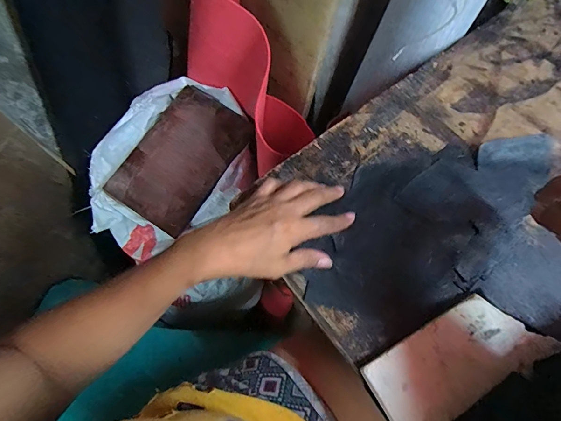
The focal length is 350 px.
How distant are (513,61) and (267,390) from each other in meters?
0.519

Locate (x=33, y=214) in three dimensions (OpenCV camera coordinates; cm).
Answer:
(-58.7, 0.9, 82.7)

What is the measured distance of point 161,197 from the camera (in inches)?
27.31

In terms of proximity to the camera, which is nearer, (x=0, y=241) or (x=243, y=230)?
(x=243, y=230)

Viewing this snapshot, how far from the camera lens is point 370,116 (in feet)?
1.436

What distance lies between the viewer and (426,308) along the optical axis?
34.3 centimetres

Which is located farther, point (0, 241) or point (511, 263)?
point (0, 241)

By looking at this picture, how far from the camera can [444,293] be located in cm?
34.5

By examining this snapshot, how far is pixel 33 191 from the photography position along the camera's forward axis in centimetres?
80.2

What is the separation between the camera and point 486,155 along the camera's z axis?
0.398 metres

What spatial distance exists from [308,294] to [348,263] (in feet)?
0.168

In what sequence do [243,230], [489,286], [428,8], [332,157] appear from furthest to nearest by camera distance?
[428,8]
[332,157]
[489,286]
[243,230]

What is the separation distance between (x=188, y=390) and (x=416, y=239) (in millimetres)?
308

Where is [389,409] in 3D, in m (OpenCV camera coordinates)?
(0.091, 0.166, 0.293)

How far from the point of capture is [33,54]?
634 millimetres

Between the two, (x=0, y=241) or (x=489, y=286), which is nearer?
(x=489, y=286)

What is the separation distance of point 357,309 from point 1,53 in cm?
71.2

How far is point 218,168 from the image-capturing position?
2.303ft

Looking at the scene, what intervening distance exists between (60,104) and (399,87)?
2.265 feet

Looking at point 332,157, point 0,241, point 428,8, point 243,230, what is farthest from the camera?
point 0,241

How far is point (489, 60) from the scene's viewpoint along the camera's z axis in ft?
1.539

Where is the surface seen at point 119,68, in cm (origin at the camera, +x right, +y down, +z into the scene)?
(-35.7, -31.5, 77.4)

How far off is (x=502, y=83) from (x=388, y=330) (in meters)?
0.352
